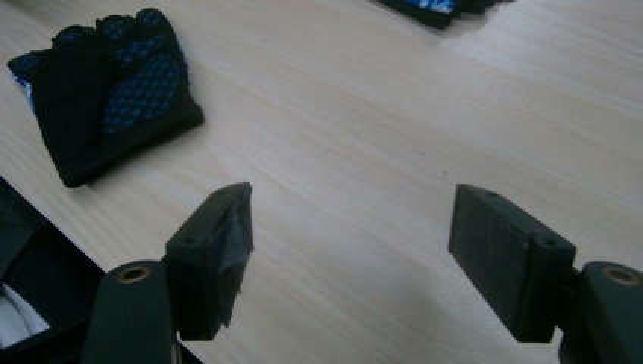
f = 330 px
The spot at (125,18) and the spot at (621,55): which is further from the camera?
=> spot at (125,18)
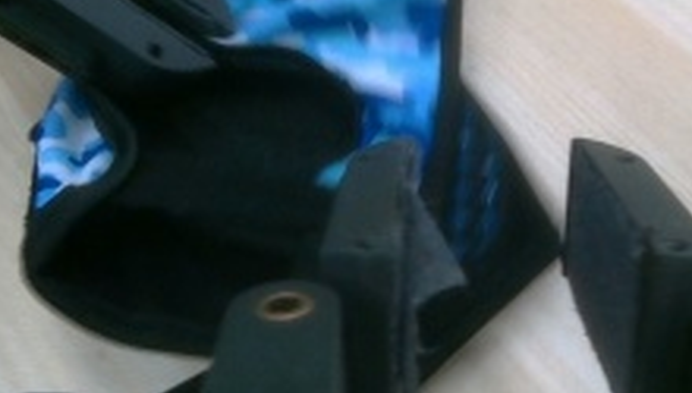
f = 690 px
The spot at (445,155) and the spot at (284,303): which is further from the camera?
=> spot at (445,155)
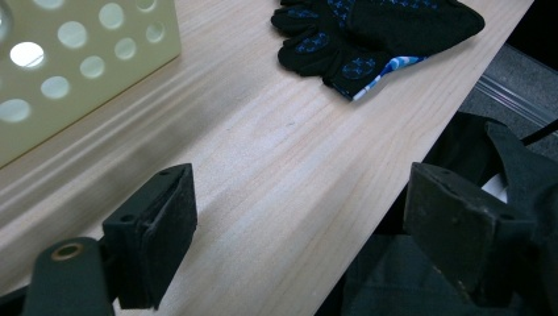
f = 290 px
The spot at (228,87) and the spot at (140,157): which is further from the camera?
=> spot at (228,87)
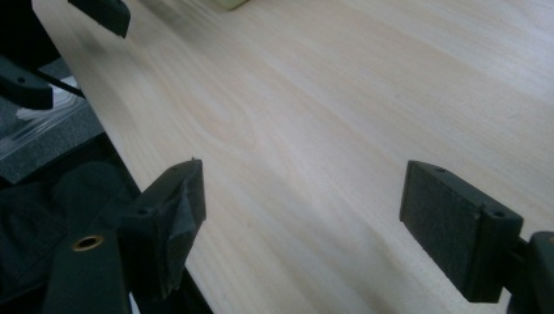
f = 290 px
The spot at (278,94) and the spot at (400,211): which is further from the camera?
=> spot at (278,94)
